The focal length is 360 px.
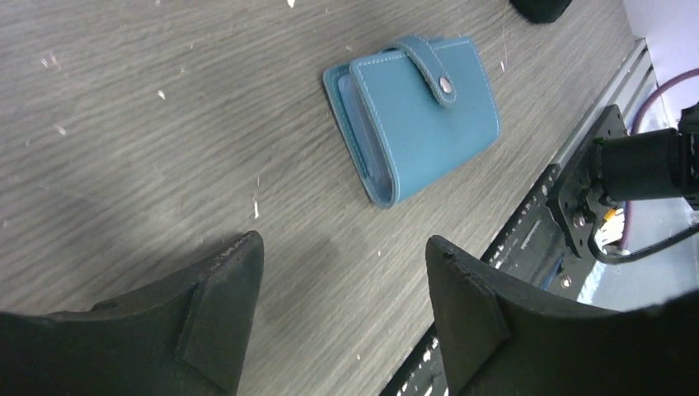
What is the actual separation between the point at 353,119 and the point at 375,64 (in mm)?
28

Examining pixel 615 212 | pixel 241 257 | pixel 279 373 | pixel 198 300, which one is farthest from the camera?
pixel 615 212

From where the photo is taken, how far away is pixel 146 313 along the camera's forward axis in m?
0.067

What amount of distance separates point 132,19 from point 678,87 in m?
0.699

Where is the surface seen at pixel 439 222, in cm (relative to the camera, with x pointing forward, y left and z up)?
(22.1, -5.6, -1.4)

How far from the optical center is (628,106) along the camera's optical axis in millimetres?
446

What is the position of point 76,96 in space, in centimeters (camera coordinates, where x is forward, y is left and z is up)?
(11.9, 9.2, 3.5)

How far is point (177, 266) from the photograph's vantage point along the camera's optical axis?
13.3 centimetres

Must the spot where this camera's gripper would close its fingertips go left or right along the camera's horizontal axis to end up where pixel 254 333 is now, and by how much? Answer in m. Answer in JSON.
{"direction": "left", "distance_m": 0.037}

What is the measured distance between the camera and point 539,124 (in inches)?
12.08

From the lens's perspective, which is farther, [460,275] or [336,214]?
[336,214]

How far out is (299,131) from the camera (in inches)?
6.63

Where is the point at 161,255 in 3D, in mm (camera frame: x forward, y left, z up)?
(130, 69, -20)

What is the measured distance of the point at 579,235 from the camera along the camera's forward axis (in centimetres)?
31.4

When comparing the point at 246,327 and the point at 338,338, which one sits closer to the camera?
the point at 246,327

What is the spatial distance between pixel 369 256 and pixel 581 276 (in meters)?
0.243

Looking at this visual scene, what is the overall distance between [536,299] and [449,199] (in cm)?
15.2

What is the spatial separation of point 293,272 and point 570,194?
0.269 m

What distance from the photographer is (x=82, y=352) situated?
51 millimetres

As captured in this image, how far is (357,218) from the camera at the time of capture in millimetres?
184

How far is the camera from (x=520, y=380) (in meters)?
0.069

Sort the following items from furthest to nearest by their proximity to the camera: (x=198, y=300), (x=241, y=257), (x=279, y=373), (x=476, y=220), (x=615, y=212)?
(x=615, y=212) > (x=476, y=220) > (x=279, y=373) > (x=241, y=257) > (x=198, y=300)

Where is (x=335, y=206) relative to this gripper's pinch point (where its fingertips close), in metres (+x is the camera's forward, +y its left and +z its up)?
(0.027, 0.004, 0.015)

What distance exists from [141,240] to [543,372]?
12.7cm

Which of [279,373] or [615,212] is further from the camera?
[615,212]

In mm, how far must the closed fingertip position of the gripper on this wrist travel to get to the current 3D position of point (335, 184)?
38

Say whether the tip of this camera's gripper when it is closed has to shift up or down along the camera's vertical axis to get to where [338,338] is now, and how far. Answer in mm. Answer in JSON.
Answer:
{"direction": "down", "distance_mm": 49}
